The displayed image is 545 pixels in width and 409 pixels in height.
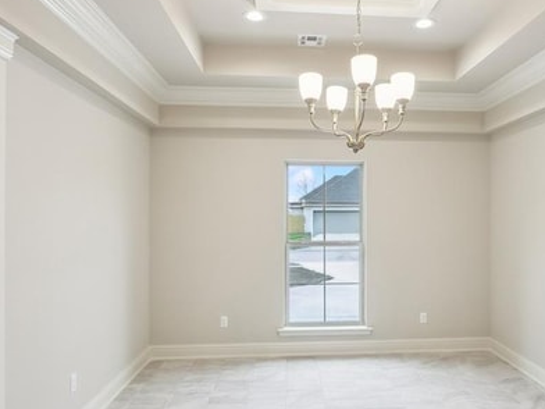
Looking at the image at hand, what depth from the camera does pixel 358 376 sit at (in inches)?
164

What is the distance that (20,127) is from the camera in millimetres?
2660

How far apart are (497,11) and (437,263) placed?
2.64 meters

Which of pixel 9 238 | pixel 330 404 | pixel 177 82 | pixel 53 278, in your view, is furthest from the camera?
pixel 177 82

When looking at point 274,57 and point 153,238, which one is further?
point 153,238

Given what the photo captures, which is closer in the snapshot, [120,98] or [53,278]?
[53,278]

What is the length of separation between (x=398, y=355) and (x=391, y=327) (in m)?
0.30

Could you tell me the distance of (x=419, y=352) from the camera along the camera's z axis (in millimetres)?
4779

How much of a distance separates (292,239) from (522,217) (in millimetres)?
2341

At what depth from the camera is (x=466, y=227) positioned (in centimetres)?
486

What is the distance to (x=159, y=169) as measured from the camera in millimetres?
4933

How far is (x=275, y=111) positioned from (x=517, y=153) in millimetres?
2436

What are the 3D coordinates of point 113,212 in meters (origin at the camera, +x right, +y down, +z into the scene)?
(-1.27, 0.06, 3.96)

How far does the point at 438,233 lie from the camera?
16.0ft

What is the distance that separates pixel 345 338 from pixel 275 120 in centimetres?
241

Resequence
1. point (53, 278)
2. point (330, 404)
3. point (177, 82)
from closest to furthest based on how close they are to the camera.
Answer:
point (53, 278)
point (330, 404)
point (177, 82)

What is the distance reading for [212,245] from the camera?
16.1 feet

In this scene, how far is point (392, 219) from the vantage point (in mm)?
4890

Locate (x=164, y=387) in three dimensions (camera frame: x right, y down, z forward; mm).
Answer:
(-901, 1564, 4083)

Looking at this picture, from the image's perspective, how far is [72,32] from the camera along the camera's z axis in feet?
9.56

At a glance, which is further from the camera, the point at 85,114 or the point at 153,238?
the point at 153,238

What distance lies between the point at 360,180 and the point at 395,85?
2.33m

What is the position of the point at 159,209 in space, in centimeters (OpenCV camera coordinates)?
(-114, 5, 493)
